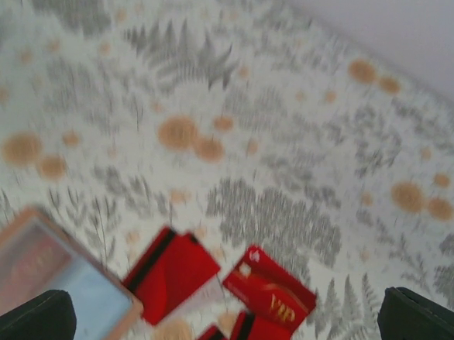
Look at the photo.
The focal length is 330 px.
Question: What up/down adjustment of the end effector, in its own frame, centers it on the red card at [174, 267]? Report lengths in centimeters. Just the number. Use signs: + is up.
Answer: -14

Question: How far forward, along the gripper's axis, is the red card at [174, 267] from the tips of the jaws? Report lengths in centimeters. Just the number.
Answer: 19

